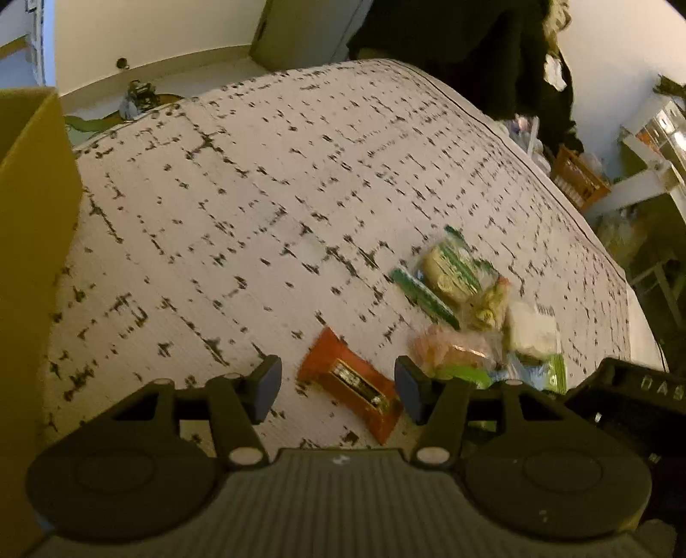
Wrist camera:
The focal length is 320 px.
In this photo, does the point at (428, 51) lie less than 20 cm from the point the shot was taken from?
No
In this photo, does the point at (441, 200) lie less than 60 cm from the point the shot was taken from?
Yes
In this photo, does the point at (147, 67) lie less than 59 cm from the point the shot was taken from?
No
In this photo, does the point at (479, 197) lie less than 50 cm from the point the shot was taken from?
Yes
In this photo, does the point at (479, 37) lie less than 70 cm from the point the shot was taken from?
Yes
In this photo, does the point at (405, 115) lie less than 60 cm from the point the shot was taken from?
Yes
